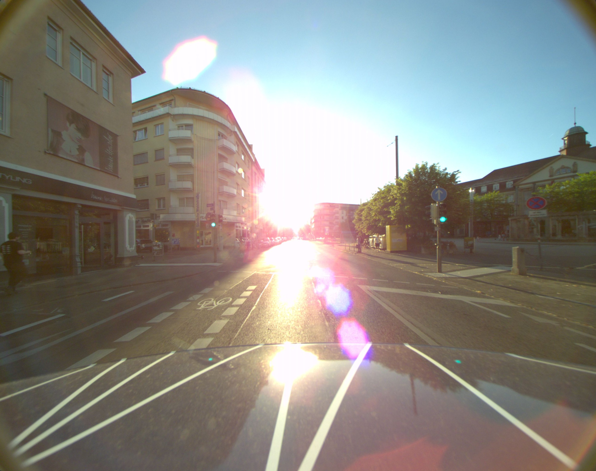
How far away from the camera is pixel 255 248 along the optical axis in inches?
1033

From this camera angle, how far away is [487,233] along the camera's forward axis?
5709 centimetres

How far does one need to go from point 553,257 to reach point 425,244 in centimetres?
783

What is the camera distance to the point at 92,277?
29.5ft

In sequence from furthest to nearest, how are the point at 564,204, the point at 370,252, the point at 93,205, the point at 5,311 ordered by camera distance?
the point at 564,204 > the point at 370,252 > the point at 93,205 > the point at 5,311

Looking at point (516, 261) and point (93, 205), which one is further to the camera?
point (93, 205)

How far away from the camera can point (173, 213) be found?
25319 millimetres

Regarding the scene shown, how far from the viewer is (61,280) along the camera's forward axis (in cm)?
828

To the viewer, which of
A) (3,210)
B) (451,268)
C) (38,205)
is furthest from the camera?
(451,268)

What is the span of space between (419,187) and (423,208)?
1772mm

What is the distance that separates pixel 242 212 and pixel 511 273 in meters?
31.6

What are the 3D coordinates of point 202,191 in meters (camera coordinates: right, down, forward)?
(-12.41, -5.91, 26.80)

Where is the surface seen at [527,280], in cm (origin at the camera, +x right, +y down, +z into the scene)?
(835, 155, 765)

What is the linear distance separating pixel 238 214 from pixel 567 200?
59.1 metres

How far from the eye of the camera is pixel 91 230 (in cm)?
1339

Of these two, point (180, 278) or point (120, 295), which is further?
point (180, 278)

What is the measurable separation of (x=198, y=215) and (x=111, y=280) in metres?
14.1

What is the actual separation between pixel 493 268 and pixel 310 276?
30.6ft

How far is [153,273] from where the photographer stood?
33.4ft

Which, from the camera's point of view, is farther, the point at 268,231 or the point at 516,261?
the point at 268,231

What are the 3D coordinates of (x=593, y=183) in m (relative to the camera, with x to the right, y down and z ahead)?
(50.60, -9.31, 35.93)

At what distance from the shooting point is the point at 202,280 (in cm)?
868

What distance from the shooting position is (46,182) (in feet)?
24.9
